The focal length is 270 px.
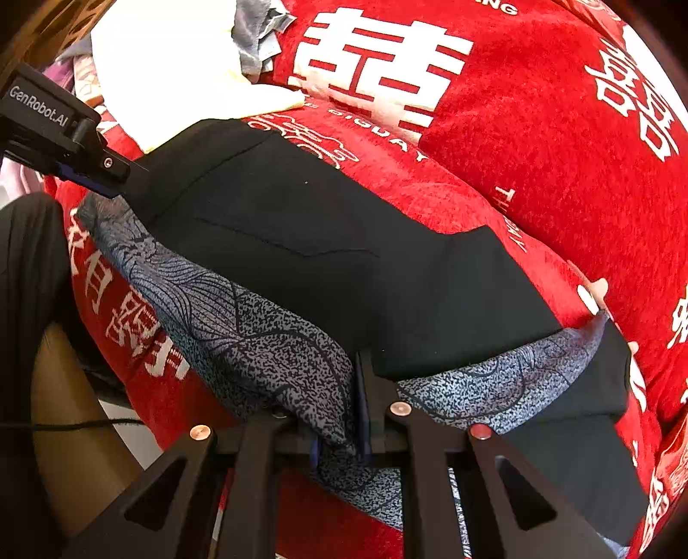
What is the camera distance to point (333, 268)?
5.57 inches

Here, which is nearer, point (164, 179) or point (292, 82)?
point (164, 179)

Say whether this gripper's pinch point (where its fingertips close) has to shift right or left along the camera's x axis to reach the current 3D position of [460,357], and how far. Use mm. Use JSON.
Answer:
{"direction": "right", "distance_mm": 65}

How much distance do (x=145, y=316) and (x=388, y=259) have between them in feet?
0.544

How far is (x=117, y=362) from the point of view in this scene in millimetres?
141

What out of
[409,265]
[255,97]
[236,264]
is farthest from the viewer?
[255,97]

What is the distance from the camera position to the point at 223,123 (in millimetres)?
206

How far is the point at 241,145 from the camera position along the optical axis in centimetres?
18.3

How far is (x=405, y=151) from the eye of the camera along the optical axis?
0.391m

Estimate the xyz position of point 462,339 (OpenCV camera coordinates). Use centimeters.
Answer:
(7.0, 2.7, 13.6)

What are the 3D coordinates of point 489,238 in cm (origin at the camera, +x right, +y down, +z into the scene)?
(12.0, -4.3, 18.4)

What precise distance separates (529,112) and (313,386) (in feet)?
1.650

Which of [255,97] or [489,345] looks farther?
[255,97]

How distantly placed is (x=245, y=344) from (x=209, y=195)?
113mm

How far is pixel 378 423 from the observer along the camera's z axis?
0.228 ft

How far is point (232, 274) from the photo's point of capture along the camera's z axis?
12.6cm

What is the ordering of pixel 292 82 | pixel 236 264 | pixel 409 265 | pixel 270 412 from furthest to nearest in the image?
1. pixel 292 82
2. pixel 409 265
3. pixel 236 264
4. pixel 270 412

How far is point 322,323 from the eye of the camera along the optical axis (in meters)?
0.125

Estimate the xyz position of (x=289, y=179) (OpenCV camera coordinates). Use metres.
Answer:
(-0.034, -0.078, 0.169)

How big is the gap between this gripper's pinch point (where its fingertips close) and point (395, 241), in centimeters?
8.6

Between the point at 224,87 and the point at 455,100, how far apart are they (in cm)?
40.8

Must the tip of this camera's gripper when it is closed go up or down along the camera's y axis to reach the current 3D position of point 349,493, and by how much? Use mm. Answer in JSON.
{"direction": "down", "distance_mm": 57}

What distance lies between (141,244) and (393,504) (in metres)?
0.193

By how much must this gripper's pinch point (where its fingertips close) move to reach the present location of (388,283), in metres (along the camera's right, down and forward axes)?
(0.027, -0.042, 0.016)

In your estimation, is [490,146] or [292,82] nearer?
[490,146]

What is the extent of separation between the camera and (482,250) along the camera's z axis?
0.577 ft

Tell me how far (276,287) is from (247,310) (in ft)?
0.089
